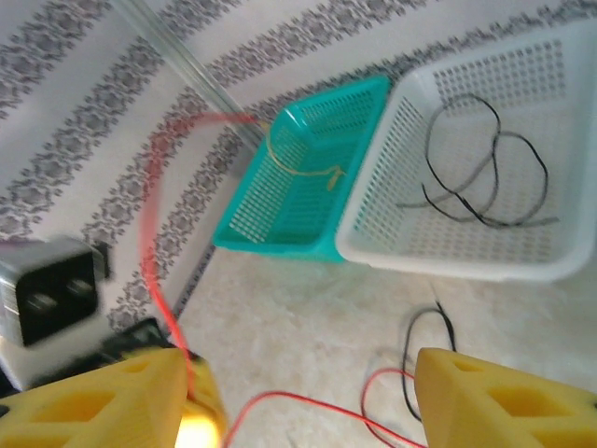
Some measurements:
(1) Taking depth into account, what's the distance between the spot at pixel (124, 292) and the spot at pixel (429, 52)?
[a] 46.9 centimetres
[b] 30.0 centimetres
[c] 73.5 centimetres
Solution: c
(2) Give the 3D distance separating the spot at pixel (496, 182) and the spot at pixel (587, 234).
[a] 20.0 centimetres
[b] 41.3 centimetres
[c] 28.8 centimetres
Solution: a
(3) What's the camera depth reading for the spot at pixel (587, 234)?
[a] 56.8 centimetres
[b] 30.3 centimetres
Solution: b
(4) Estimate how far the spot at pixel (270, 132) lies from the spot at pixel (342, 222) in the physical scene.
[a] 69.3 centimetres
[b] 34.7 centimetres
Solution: b
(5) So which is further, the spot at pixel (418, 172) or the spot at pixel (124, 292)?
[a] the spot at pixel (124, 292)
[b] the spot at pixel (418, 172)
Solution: a
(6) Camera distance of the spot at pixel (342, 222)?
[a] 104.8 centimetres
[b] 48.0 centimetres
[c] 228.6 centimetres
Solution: b
